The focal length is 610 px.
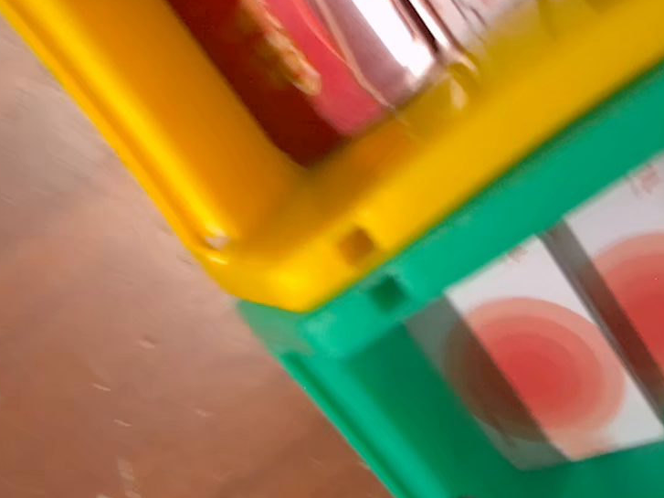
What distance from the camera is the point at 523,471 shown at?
8.13 inches

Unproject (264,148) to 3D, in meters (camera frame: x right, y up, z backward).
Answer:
(-0.018, 0.027, -0.175)

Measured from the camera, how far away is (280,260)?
0.379ft

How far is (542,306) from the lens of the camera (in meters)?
0.168

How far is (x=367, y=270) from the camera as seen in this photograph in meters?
0.111

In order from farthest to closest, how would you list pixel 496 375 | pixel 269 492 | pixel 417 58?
pixel 269 492 > pixel 496 375 > pixel 417 58

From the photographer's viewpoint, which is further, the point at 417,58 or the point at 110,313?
the point at 110,313

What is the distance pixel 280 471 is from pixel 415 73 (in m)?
0.149

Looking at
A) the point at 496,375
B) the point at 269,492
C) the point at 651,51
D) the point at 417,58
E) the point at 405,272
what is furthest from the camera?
the point at 269,492

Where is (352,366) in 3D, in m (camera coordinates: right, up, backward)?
(0.006, -0.027, -0.162)

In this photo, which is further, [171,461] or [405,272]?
[171,461]

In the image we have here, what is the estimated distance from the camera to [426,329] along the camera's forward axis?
19.0 centimetres

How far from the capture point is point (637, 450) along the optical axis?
18.2 centimetres

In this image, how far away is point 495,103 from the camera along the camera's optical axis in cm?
9.5

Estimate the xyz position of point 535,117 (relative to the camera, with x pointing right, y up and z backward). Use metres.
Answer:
(0.033, 0.020, -0.095)

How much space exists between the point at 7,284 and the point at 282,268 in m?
0.153

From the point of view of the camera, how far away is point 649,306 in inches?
6.63

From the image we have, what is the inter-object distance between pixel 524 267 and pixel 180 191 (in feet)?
0.295

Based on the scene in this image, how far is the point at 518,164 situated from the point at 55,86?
154mm

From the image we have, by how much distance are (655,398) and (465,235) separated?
11.7 cm

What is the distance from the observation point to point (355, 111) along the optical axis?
0.541ft

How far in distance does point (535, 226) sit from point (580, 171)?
11mm

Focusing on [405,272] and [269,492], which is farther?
[269,492]
